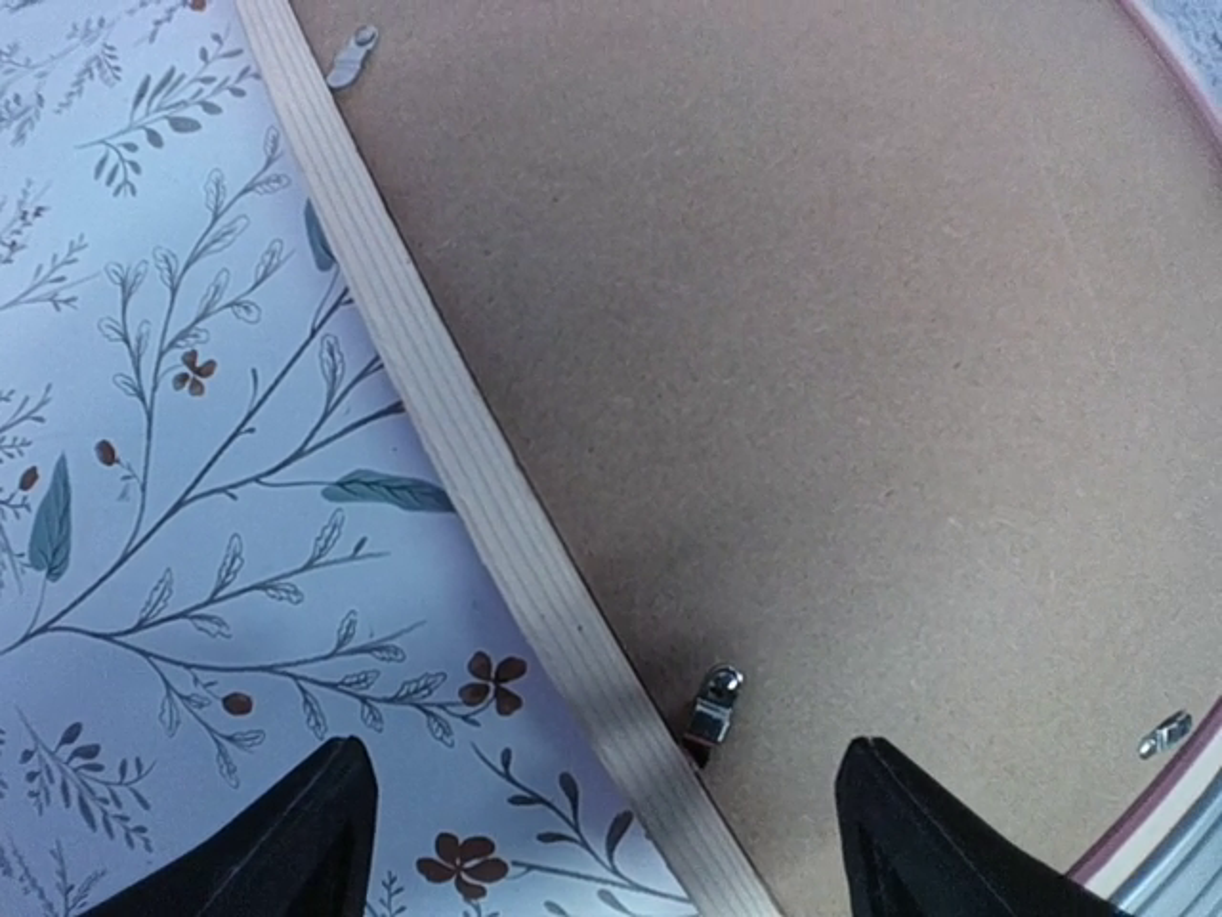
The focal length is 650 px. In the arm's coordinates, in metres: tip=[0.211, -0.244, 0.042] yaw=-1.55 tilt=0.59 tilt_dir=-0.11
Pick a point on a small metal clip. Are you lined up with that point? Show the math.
Small metal clip: pixel (707, 734)
Going straight down, the gripper lands at: (595, 731)
Error right in the picture ~ 0.023 m
Error up in the picture ~ -0.002 m
Picture right, in the arm's axes = (cos(yaw), sin(yaw)) = (cos(-1.55), sin(-1.55)) = (0.021, -1.000)
Picture up, in the arm's axes = (-sin(yaw), cos(yaw)) = (1.000, 0.021)
Move = error right * picture right + error up * picture up = 0.023 * (0.021, -1.000) + (-0.002) * (1.000, 0.021) = (-0.002, -0.023) m
Target = tip + move = (0.211, -0.244) + (-0.002, -0.023) = (0.209, -0.267) m
Length of the move = sqrt((-0.002)**2 + (-0.023)**2) = 0.023 m
Lined up (within 0.02 m)? 0.023 >= 0.02, so no
